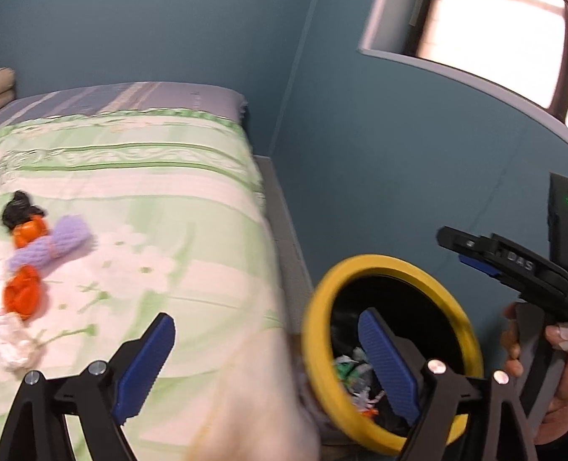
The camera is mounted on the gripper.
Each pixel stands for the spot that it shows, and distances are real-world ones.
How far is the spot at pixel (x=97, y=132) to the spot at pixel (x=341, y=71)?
Approximately 87.0 cm.
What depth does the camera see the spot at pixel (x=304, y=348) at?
That's 23.1 cm.
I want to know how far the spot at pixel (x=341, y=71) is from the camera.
I'd say 85.9 cm.
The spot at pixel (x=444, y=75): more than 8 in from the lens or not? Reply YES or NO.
YES.
